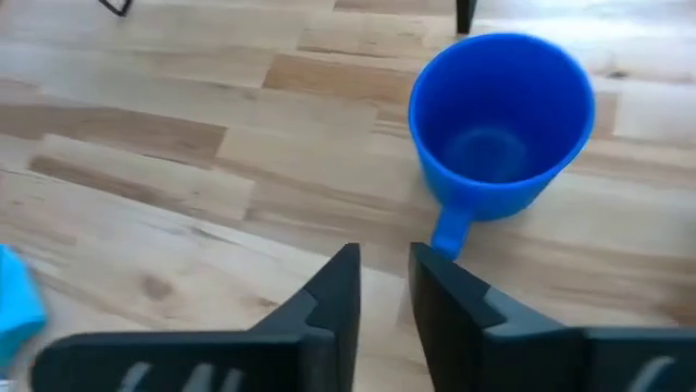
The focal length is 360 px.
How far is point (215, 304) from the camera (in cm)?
28.1
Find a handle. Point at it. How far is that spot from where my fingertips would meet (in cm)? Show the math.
Where the fingertips would meet: pixel (389, 258), depth ≈ 10.9 cm
Handle: pixel (448, 231), depth ≈ 18.1 cm
Ahead = object depth − fingertip depth = 18.1 − 10.9 = 7.2 cm
Right of the fingertips ≈ 3.7 cm
Down from the fingertips ≈ -0.2 cm
Distance = √(ahead² + right² + down²) = √(7.2² + 3.7² + (-0.2)²) = 8.1 cm
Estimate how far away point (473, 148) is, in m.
0.261
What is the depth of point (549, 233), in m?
0.238
